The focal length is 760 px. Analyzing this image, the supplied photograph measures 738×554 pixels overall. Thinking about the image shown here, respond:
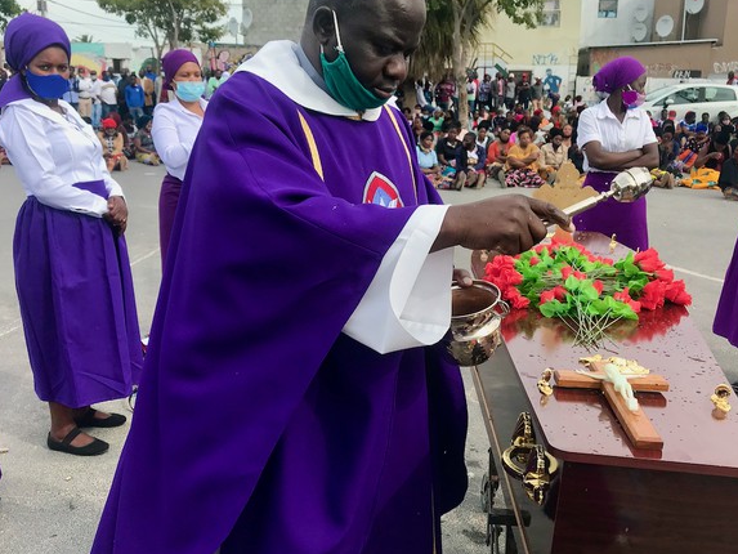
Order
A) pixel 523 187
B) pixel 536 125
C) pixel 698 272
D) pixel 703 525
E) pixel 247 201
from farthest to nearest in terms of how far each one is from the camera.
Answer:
pixel 536 125, pixel 523 187, pixel 698 272, pixel 703 525, pixel 247 201

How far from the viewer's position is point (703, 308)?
655 centimetres

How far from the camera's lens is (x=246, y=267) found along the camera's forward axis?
1.57 metres

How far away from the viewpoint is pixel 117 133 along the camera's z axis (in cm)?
1648

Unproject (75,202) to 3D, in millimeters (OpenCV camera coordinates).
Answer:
(-1444, -363, 3746)

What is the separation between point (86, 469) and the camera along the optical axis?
12.6ft

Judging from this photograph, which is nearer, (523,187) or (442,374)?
(442,374)

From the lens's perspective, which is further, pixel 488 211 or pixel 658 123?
pixel 658 123

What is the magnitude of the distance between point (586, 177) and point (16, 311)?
4710 millimetres

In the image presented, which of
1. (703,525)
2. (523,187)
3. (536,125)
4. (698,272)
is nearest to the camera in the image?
(703,525)

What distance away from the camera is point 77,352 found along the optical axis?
3.82 meters

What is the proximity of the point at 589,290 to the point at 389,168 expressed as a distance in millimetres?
1276

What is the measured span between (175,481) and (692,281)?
6.78 metres

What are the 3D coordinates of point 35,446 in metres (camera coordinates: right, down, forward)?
(-1.81, 0.92, 4.09)

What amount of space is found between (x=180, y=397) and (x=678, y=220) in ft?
33.6

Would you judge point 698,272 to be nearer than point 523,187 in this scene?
Yes

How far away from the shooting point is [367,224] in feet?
5.03

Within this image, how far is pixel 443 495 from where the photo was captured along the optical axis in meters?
2.20

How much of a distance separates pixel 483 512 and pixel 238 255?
2386 mm

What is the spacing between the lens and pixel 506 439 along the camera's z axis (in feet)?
9.09

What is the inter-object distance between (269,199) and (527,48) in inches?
1409

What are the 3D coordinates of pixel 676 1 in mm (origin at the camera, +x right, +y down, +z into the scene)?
(13955, -12453, 34828)

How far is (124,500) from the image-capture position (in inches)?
69.3
